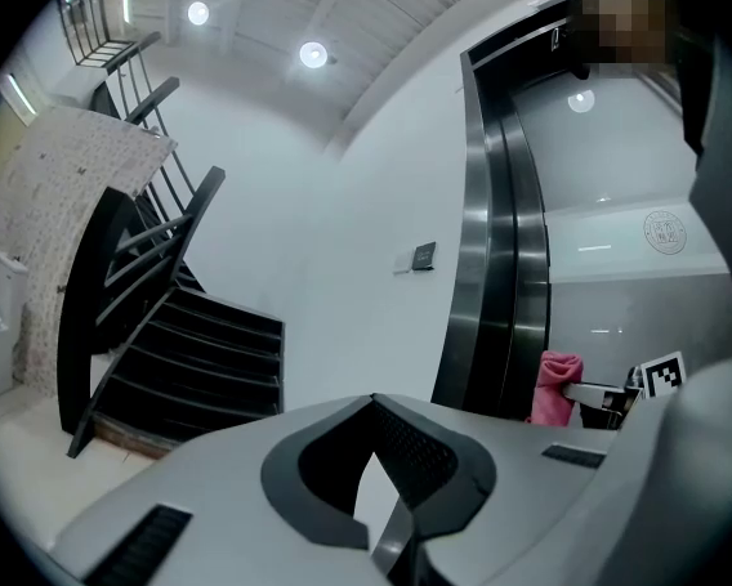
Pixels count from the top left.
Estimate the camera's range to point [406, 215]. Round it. 77 cm.
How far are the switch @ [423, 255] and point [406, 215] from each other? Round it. 27 cm.
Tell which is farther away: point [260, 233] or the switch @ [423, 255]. Point [260, 233].
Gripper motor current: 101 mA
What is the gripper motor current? The gripper motor current is 101 mA.
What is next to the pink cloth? A black-and-white square marker
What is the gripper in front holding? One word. Nothing
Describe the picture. A wide-angle view over a gripper shows a white-walled room with a dark staircase on the left, and a shiny metal frame and a pink cloth on the right.
